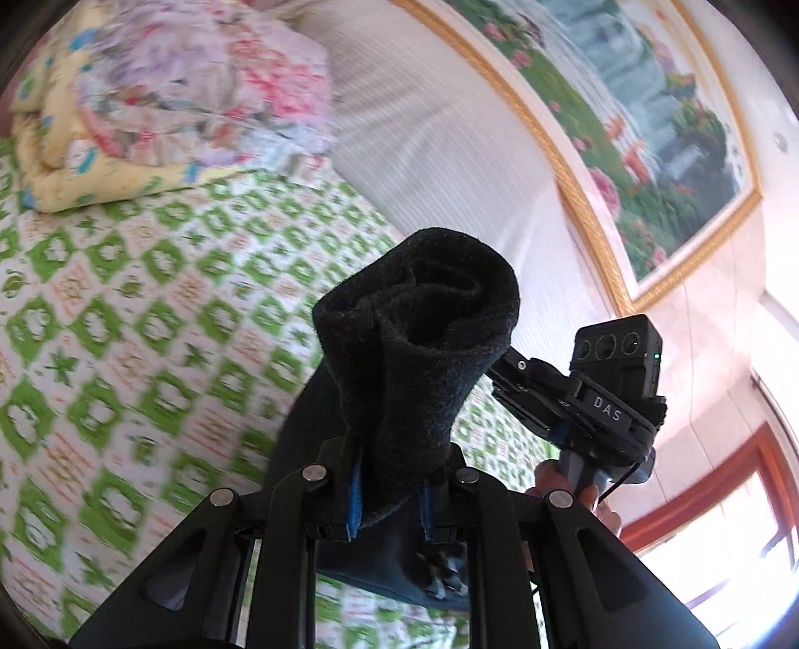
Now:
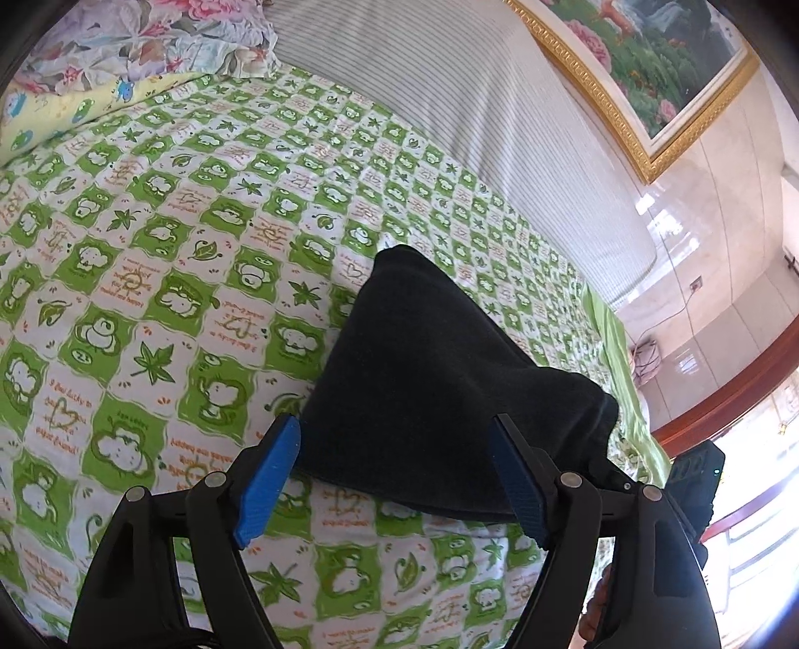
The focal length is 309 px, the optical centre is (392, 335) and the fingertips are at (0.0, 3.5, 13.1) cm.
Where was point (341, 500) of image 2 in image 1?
[357, 599]
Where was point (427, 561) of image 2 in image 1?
[404, 637]
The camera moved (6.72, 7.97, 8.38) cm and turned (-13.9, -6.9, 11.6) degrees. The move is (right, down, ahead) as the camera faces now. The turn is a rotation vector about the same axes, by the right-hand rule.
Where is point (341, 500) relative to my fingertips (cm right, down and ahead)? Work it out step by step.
Match in image 1: (357, 599)
Lens distortion: too large to triangulate
Depth by eye ~ 15.6 cm
Right of the camera ~ -2.9 cm
Down from the camera ~ 9.4 cm
From the fingertips = (right, down, depth) - fingertips = (-2.9, 9.4, 15.6) - (0.0, 3.5, 13.1) = (-2.9, 5.9, 2.5) cm
Is that point where the fingertips would close? no
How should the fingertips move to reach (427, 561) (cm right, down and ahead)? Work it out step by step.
Match in image 1: (404, 637)
Lens distortion: too large to triangulate
Depth by eye ~ 15.7 cm
Right of the camera ~ 2.2 cm
Down from the camera ~ 14.3 cm
From the fingertips = (right, down, depth) - fingertips = (2.2, 14.3, 15.7) - (0.0, 3.5, 13.1) = (2.2, 10.8, 2.6) cm
Is that point where the fingertips would close? no
